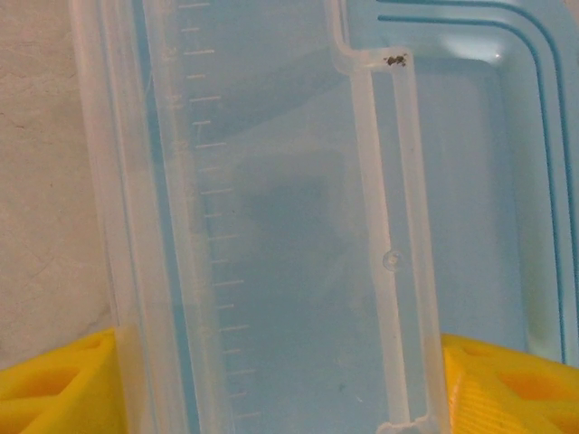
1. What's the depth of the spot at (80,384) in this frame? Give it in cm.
6.6 centimeters
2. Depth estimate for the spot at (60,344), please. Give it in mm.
172 millimeters
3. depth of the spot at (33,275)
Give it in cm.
16.9 centimeters
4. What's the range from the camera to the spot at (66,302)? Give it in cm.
17.2 centimeters
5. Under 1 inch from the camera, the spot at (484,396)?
no
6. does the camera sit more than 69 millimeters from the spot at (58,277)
yes
